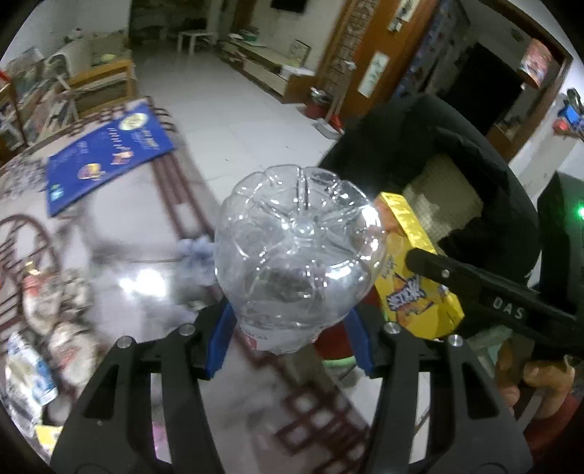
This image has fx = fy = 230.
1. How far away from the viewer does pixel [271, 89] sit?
225.3 cm.
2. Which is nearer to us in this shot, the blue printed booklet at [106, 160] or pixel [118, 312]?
Pixel [118, 312].
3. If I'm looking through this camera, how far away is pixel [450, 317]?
13.1 cm.
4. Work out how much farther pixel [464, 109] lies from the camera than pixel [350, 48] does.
65.2 cm.
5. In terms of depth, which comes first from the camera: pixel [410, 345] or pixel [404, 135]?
Pixel [410, 345].
